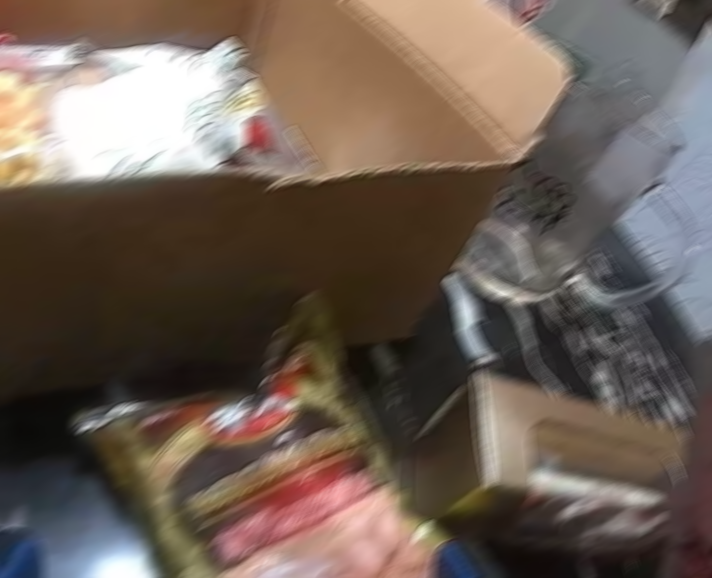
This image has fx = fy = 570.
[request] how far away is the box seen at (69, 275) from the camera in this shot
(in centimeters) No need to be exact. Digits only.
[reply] 12
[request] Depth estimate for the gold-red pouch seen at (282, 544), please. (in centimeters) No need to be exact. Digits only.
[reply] 12
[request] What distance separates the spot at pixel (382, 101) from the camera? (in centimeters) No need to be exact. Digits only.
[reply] 23
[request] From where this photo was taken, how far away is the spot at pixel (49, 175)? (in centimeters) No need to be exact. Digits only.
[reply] 17
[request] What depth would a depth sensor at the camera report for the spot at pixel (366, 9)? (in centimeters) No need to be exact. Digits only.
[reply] 23
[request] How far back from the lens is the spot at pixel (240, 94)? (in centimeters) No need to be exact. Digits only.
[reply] 23
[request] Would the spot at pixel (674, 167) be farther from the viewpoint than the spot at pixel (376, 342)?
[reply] Yes.
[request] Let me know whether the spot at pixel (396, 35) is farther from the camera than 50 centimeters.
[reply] No.
